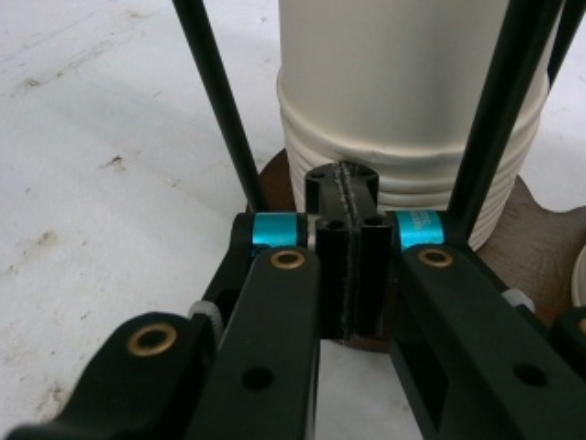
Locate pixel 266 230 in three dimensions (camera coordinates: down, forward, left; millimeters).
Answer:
(2, 76, 5)

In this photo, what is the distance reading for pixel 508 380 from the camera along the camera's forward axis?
42 millimetres

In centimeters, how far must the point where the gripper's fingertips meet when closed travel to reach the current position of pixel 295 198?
3.1

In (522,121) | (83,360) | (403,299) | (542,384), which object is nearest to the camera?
(542,384)

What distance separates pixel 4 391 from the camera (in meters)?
0.135

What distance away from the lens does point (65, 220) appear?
182mm

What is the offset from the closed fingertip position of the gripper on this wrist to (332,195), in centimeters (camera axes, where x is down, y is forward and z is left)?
(-1.1, -3.1, 0.4)

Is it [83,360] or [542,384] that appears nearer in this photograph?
[542,384]

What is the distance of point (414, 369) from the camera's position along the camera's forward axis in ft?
0.223

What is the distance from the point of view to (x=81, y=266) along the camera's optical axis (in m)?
0.164

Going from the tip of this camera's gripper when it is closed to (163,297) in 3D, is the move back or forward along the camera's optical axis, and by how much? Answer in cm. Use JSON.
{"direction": "forward", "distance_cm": 3.7}

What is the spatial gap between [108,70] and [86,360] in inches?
7.92

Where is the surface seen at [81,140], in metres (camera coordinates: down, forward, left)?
(-0.044, 0.220, 0.115)

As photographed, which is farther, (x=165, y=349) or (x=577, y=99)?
(x=577, y=99)

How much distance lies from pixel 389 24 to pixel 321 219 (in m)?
0.039

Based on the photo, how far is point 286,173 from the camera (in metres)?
0.166

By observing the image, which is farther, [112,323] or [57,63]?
[57,63]

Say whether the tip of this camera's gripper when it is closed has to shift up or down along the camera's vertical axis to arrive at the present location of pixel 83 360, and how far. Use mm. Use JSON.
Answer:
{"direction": "down", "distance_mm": 42}

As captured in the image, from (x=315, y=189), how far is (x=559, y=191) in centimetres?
12.4

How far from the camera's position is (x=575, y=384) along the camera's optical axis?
4.1cm

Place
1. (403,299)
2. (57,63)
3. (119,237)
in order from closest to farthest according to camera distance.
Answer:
(403,299), (119,237), (57,63)

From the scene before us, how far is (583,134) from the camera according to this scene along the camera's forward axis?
0.175m

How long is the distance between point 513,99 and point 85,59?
29.8 centimetres

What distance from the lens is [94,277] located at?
15.9cm

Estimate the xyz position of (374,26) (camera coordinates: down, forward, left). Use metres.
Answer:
(-0.037, 0.075, -0.016)

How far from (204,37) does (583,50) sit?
226 millimetres

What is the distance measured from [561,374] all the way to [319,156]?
0.231 ft
